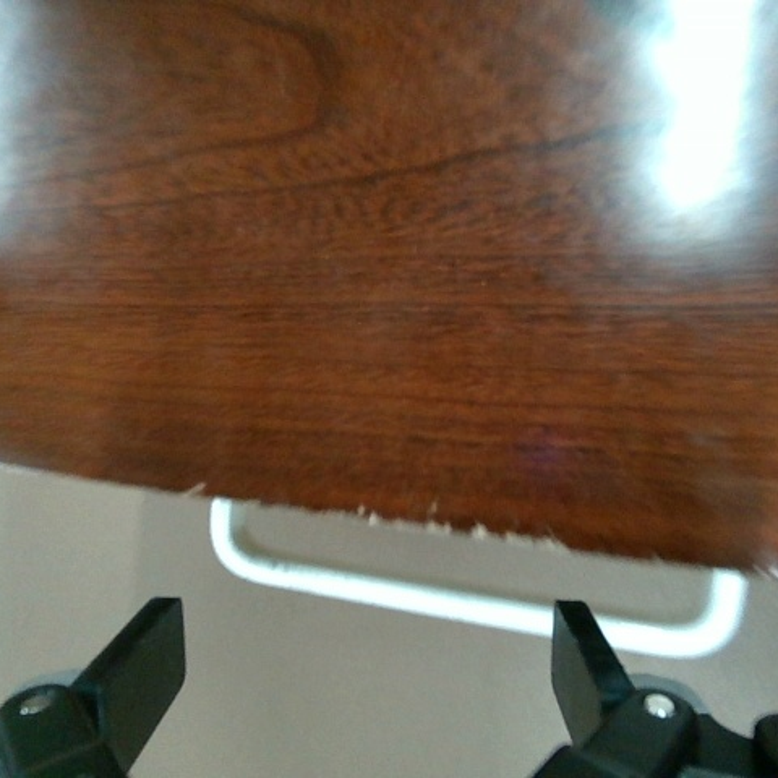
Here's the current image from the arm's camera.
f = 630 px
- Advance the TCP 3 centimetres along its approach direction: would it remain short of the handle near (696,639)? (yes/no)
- No
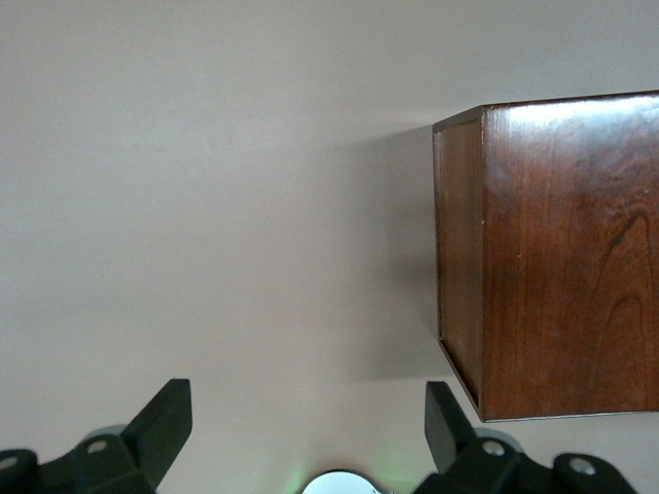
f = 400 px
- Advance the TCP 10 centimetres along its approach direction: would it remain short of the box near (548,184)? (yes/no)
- Yes
